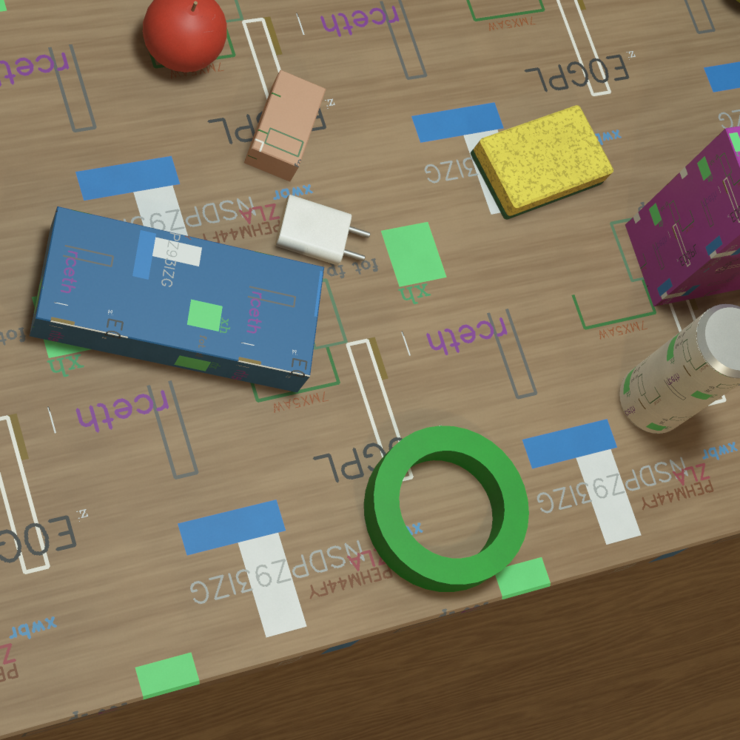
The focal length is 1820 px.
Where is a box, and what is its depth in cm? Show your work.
Location: (177, 300)
Opposite edges: (42, 271), (315, 328)
Size in the image = sqrt((315 - 42)^2 + (328 - 271)^2) = 279 px
Real size ≈ 18.7 cm
Distance = focal length * real size / size in the image = 1820 * 18.7 / 279 = 122.0 cm
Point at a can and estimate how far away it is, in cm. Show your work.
Location: (685, 372)
Opposite edges: (667, 342), (714, 401)
Size in the image = sqrt((714 - 667)^2 + (401 - 342)^2) = 75 px
Real size ≈ 5.1 cm
Distance = focal length * real size / size in the image = 1820 * 5.1 / 75 = 123.8 cm
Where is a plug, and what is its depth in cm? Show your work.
Location: (316, 231)
Opposite edges: (316, 258), (332, 207)
Size in the image = sqrt((332 - 316)^2 + (258 - 207)^2) = 53 px
Real size ≈ 4.0 cm
Distance = focal length * real size / size in the image = 1820 * 4.0 / 53 = 137.4 cm
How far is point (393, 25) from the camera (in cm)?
138.4
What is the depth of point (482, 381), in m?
1.31
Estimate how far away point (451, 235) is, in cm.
133.8
